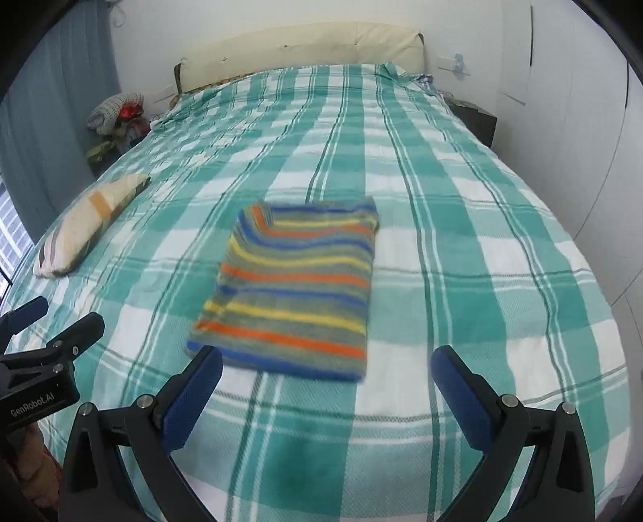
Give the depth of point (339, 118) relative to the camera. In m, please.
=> about 0.769m
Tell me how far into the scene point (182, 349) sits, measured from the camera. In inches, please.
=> about 9.5in
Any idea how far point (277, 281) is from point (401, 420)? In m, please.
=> about 0.205m
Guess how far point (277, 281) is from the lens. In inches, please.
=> about 11.4in
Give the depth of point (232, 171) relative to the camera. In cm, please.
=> about 52.1cm
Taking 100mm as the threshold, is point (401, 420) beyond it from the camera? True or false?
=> true
